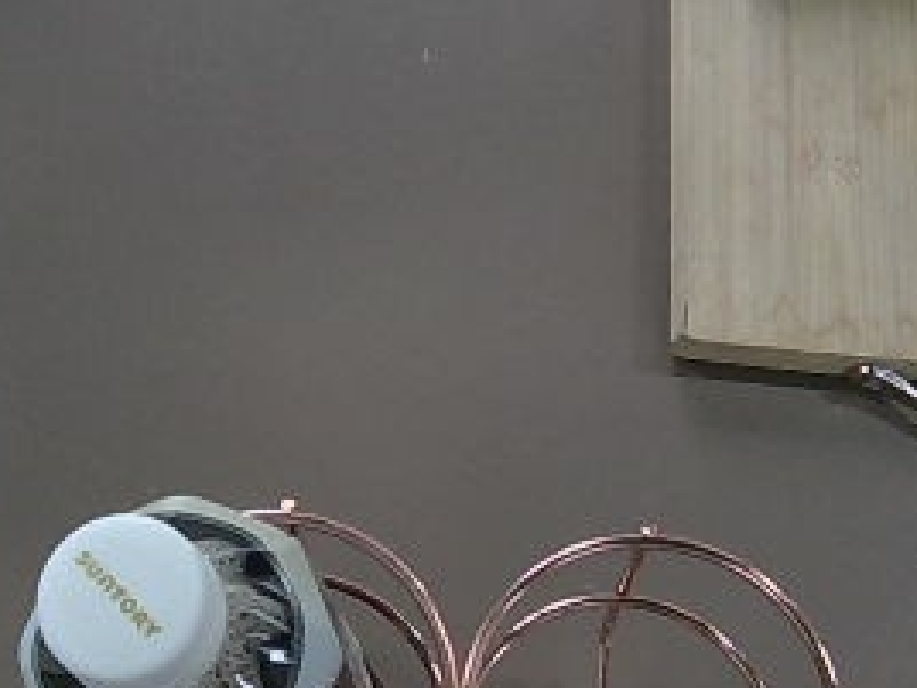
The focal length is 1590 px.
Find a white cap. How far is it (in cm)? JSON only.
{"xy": [128, 604], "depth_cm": 29.5}
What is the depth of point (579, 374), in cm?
53.0
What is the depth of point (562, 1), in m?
0.581
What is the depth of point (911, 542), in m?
0.518
